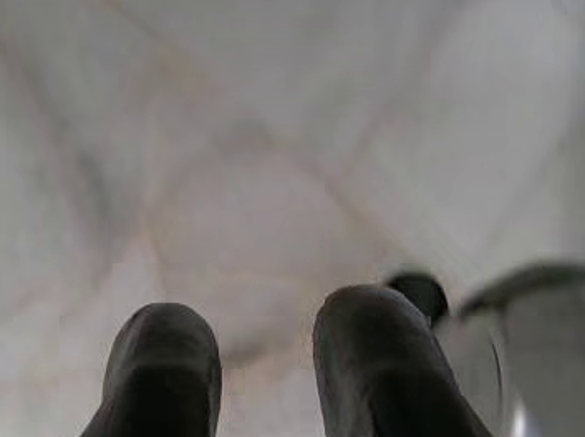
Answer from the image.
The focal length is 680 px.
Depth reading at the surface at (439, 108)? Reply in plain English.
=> I'd say 64.5 centimetres.
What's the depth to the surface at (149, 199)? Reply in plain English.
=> Maybe 62.3 centimetres.
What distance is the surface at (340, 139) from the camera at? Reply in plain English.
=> The camera is 63.7 centimetres from the surface at (340, 139).
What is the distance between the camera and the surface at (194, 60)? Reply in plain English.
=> That's 63.3 centimetres.
